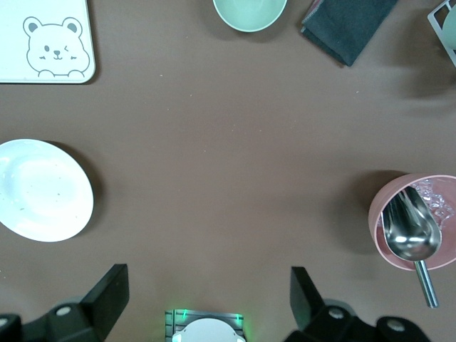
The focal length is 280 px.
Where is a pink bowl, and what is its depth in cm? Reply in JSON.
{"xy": [444, 184], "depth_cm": 53.2}
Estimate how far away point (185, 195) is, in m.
0.59
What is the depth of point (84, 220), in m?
0.57
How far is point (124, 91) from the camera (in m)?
0.52
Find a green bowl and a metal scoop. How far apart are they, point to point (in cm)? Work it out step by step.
Green bowl: at (247, 16), depth: about 47.6 cm
Metal scoop: at (410, 228), depth: about 53.4 cm
Offset across the image: about 49.9 cm
Depth offset = 53.4 - 47.6 = 5.8 cm
Distance = sqrt(offset across the image^2 + depth offset^2) = sqrt(49.9^2 + 5.8^2) = 50.2 cm
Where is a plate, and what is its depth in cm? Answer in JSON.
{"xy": [46, 195], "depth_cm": 57.9}
